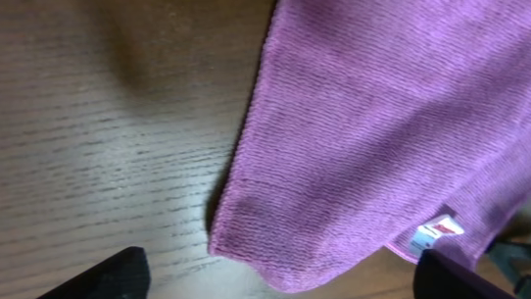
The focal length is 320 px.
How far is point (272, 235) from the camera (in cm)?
18.2
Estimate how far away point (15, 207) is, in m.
0.140
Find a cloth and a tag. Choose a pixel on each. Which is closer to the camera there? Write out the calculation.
Cloth: pixel (418, 118), depth: about 17.8 cm
Tag: pixel (443, 225), depth: about 21.9 cm
Compare the depths: 17.8 < 21.9
Closer to the camera: cloth
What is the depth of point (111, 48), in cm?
12.5
